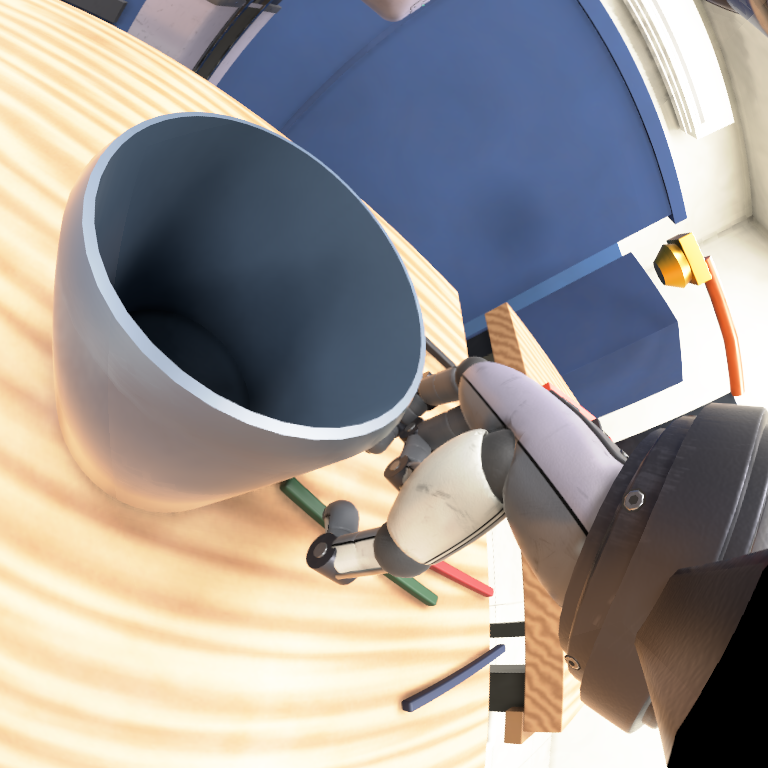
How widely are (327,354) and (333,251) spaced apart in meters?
0.037

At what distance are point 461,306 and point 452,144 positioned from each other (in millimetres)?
713

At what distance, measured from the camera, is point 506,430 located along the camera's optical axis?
83 millimetres

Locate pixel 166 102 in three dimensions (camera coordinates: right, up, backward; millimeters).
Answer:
(-178, 231, -182)

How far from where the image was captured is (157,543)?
106mm

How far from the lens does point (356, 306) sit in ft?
0.384

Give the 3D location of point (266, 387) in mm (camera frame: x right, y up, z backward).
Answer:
(-52, -2, -151)

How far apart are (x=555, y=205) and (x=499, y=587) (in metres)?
1.868

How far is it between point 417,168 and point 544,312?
0.761 metres

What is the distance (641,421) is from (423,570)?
2981mm

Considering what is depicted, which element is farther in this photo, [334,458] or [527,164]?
[527,164]

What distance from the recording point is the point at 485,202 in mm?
1069

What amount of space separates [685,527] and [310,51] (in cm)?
117.4

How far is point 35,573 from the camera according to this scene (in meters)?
0.064

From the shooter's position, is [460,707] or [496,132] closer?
[460,707]

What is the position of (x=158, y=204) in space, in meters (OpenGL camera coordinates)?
(-0.068, 0.054, -0.081)

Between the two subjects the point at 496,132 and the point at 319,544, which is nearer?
the point at 319,544

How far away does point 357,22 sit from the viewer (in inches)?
23.28

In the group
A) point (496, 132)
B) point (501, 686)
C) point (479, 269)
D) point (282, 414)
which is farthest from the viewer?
point (479, 269)

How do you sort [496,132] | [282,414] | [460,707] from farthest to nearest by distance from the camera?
[496,132], [460,707], [282,414]

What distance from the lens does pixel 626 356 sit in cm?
103.9

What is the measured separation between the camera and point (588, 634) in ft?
0.122

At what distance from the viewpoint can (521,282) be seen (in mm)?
1343
